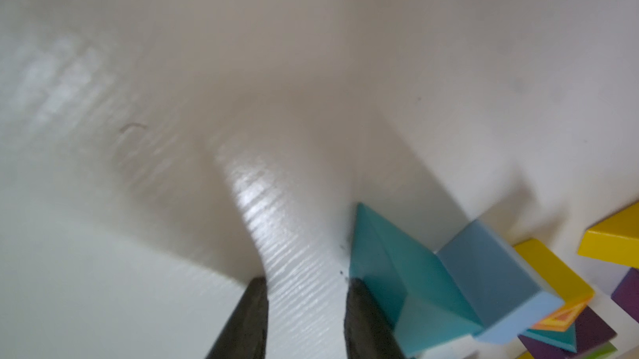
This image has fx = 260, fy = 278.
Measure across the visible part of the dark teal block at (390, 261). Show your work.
True span ≈ 4.9 cm
Edges: (356, 213), (446, 341)
Span in the image = √((446 - 356)² + (341 - 213)²) = 156 px
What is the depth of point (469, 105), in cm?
7.7
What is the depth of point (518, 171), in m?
0.101
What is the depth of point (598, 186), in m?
0.125
